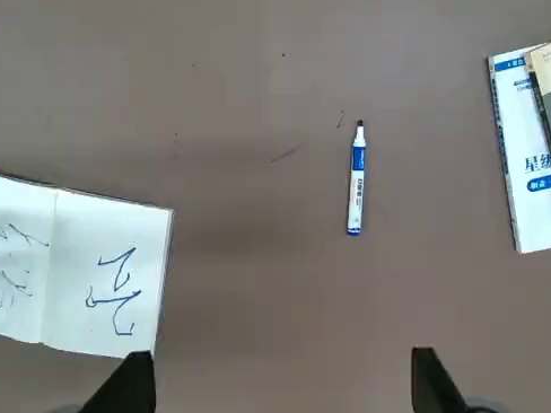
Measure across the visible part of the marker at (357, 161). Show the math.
Real size ≈ 13.6 cm
Endpoints: (354, 235), (360, 120)
Apparent size = √((360 − 354)² + (235 − 120)²) = 115 px
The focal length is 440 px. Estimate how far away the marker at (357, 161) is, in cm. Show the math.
Depth = focal length × real size ÷ apparent size = 440 × 13.6 ÷ 115 = 52.0 cm
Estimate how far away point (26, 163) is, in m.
0.524
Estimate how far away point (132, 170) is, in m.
0.525
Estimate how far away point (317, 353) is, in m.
0.573
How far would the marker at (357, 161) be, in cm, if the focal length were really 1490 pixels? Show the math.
Depth = focal length × real size ÷ apparent size = 1490 × 13.6 ÷ 115 = 176.2 cm
